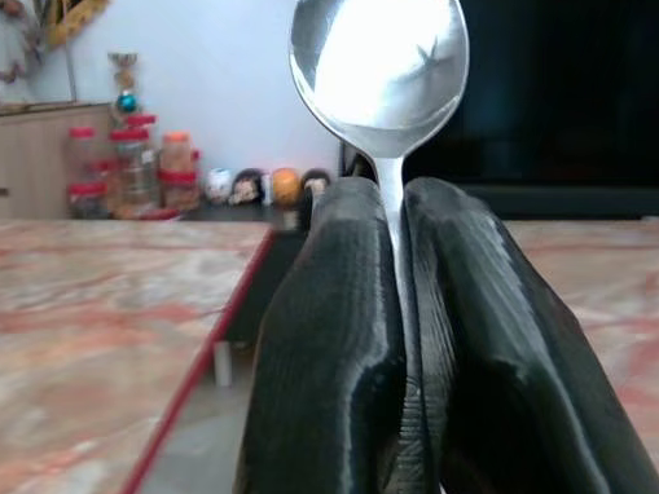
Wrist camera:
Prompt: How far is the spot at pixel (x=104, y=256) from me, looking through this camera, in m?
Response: About 0.773 m from the camera.

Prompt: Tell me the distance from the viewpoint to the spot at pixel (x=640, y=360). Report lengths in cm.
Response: I'd say 46.8 cm.

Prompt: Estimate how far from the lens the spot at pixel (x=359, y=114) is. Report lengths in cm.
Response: Looks like 11.2 cm.

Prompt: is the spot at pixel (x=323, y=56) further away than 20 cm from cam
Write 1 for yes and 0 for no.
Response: 0

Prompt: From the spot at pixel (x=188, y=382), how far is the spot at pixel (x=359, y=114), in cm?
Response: Around 39.3 cm.

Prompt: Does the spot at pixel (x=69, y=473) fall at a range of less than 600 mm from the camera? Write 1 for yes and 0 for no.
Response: 1

